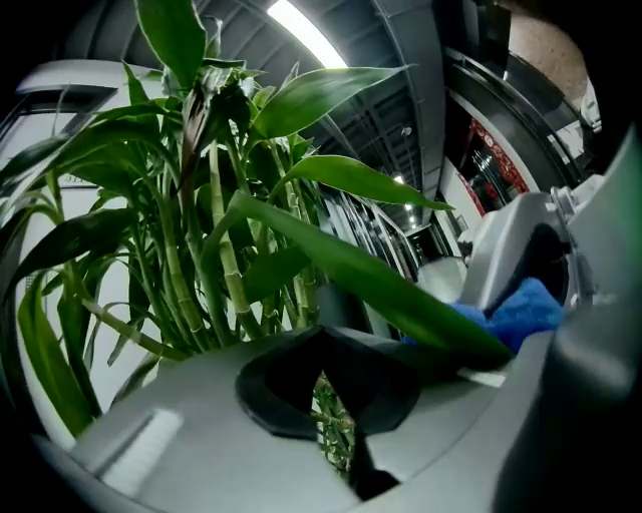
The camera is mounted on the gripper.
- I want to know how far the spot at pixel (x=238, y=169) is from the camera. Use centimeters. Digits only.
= 17.2
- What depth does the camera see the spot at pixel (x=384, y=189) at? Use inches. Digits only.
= 6.0
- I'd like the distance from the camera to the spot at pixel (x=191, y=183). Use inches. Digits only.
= 4.1
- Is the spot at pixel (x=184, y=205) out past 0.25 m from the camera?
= No
